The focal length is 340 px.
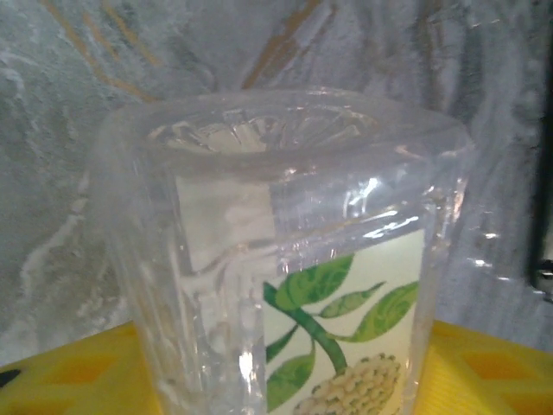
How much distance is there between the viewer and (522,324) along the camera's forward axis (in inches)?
12.55

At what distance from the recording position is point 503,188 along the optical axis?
0.229 metres

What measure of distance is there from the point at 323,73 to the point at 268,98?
26 mm

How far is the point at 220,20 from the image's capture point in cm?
10.2

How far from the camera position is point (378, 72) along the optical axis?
0.466 ft

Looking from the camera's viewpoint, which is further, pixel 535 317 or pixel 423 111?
pixel 535 317

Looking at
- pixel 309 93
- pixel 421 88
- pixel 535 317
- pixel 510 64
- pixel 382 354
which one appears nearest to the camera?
pixel 382 354

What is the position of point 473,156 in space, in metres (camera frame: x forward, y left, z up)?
(0.199, -0.114, 0.031)

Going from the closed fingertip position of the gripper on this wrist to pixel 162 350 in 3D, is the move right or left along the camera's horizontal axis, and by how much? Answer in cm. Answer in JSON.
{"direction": "left", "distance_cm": 2.9}

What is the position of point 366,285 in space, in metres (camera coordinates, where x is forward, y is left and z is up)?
(0.061, -0.015, -0.014)

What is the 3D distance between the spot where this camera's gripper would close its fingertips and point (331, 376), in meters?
0.032

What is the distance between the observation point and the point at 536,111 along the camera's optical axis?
22.9 centimetres

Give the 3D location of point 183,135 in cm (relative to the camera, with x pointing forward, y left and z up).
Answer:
(10.0, 2.9, 2.2)

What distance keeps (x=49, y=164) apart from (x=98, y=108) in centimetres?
1.9

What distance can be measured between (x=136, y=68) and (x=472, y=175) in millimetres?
191

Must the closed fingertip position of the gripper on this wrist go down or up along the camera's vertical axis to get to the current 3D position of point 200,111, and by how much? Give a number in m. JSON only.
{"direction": "up", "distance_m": 0.065}

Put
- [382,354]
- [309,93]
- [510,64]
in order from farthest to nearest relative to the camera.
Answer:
[510,64], [309,93], [382,354]

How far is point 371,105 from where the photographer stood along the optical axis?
14.4 cm

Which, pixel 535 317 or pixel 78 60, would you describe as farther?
pixel 535 317

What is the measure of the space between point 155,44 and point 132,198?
4.3cm

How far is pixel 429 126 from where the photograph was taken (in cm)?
16.8

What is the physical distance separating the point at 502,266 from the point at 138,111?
278 millimetres

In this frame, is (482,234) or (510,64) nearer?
(510,64)

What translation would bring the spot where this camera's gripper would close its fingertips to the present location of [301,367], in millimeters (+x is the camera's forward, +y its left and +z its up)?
(-34, -2, 7)

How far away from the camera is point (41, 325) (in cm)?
9.5

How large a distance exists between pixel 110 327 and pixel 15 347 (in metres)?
0.024

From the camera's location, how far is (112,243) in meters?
0.100
